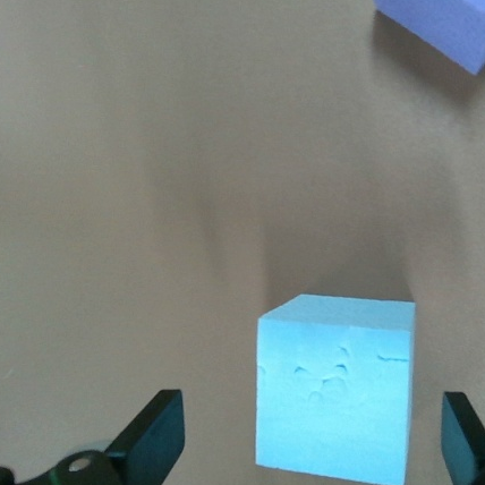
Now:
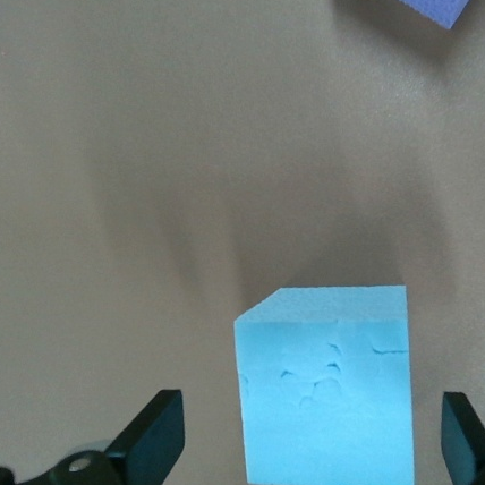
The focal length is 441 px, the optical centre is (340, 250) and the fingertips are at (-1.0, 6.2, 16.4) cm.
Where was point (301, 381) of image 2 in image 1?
[312, 377]
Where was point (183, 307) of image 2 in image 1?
[213, 303]
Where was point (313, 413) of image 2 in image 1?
[319, 407]
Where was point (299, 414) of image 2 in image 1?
[307, 406]
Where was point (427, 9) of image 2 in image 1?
[456, 56]
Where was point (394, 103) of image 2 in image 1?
[419, 137]
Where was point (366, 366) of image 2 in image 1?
[370, 370]
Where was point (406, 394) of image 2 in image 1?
[403, 399]
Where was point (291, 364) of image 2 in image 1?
[305, 361]
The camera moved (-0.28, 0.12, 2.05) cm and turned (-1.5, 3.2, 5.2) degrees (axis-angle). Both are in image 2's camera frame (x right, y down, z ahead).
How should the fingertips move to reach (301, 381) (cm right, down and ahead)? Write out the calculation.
In image 1: (312, 377)
Lens distortion: small
Without the rotation = (312, 377) rotated by (1.5, -3.2, -5.2) degrees = (299, 368)
Parallax in y = 368 - 381 = -13 px
Pixels from centre = 368 - 250 = 118 px
Depth = (focal length · move down - pixels from centre · move ahead) / parallax = (441 · 0.12 - 118 · 2.05) / (-13) = (52.92 - 241.9) / (-13) = -188.98 / (-13) = 14.5 cm
Right of the camera = (x - centre x) · depth / focal length = (301 - 340) · 14.5 / 441 = -1.3 cm
Down from the camera = (y - centre y) · depth / focal length = (381 - 250) · 14.5 / 441 = 4.3 cm
Offset = (right, down, depth) - fingertips = (-1.3, 4.3, 14.5) - (-1.0, 6.2, 16.4) = (-0.3, -1.9, -1.9) cm
Between the fingers? no
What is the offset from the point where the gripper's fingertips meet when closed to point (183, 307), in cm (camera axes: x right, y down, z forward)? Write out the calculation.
In image 1: (213, 303)
Lens distortion: small
Without the rotation = (213, 303) rotated by (1.5, -3.2, -5.2) degrees = (191, 305)
Parallax in x = 191 - 183 = 8 px, too small to triangulate
Depth by eye ≈ 21.7 cm
Right of the camera = (x - centre x) · depth / focal length = (183 - 340) · 21.7 / 441 = -7.7 cm
Down from the camera = (y - centre y) · depth / focal length = (307 - 250) · 21.7 / 441 = 2.8 cm
Offset = (right, down, depth) - fingertips = (-7.7, 2.8, 21.7) - (-1.0, 6.2, 16.4) = (-6.7, -3.4, 5.3) cm
Between the fingers? no
